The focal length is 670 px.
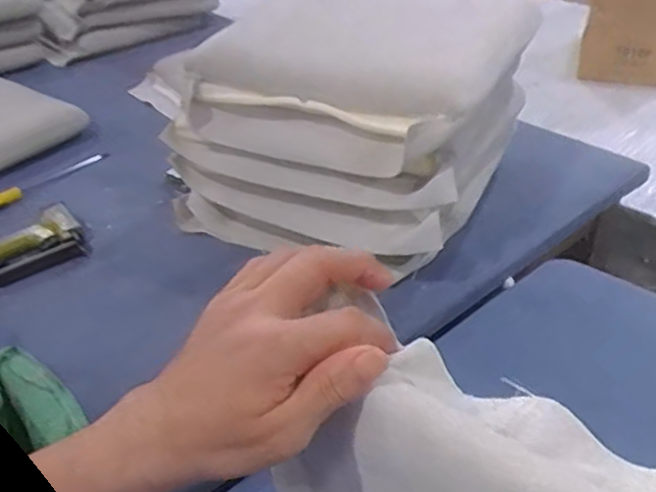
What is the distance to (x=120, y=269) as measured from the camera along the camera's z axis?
1.05 m

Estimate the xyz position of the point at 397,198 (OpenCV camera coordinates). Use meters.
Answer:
(0.093, -0.064, 0.898)

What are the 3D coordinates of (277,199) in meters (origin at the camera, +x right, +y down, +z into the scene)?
(-0.076, -0.069, 1.005)

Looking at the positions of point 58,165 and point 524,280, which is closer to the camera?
point 524,280

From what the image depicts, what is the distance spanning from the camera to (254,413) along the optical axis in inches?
13.15

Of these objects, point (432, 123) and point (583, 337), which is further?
point (583, 337)

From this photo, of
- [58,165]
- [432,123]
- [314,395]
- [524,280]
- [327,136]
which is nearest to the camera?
[314,395]

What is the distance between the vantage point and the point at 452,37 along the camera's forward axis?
107.4cm

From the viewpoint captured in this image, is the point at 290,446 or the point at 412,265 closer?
the point at 290,446

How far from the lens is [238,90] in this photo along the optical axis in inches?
38.11

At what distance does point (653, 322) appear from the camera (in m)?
0.97

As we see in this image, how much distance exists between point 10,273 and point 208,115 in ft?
1.25

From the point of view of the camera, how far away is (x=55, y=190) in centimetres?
121.9

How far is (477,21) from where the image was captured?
108.6cm

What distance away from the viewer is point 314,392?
0.33 m

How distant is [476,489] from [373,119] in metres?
0.65

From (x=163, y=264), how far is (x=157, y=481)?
0.73 metres

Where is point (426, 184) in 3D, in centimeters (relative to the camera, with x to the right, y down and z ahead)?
(12.7, -8.0, 87.0)

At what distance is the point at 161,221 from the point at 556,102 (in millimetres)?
1170

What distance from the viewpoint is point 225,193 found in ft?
3.38

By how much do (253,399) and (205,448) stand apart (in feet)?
0.12

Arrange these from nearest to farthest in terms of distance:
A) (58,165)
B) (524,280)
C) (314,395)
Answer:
(314,395) < (524,280) < (58,165)

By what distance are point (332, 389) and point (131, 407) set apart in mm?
116
